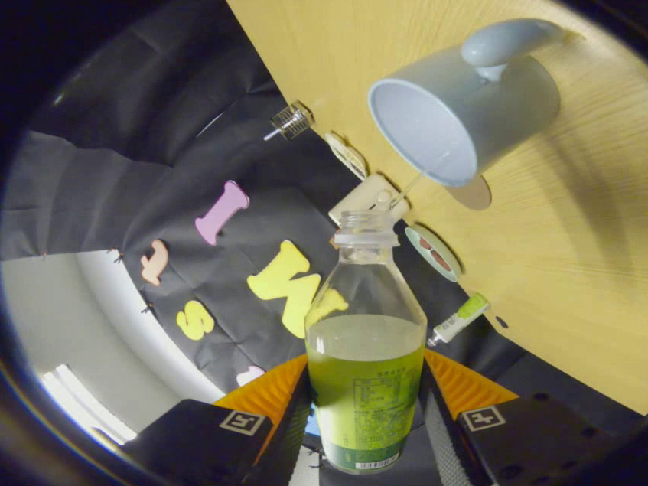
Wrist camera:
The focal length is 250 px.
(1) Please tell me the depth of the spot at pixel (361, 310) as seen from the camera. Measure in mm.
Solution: 94 millimeters
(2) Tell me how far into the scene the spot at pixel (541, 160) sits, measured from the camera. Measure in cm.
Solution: 12.9 centimeters
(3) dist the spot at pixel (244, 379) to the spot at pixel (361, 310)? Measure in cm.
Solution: 127.6 centimeters
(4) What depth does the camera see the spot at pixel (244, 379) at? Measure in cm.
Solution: 102.4 centimeters
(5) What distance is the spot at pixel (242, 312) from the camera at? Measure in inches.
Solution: 38.9 inches
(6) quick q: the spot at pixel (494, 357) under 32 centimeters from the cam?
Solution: no
